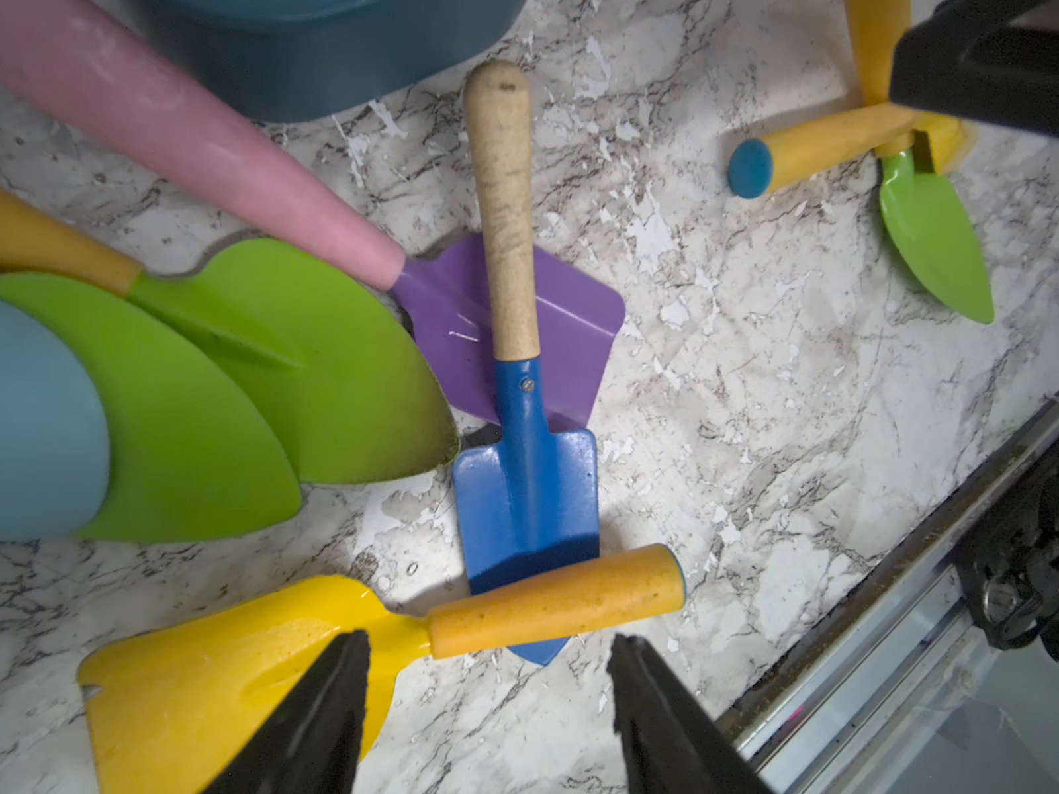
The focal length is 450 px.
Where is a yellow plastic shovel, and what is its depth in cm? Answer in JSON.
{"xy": [204, 680], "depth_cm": 14.4}
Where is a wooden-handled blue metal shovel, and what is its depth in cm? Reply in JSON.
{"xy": [525, 495], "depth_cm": 17.8}
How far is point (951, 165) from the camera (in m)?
0.258
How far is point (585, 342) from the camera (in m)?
0.194
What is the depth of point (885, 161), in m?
0.257
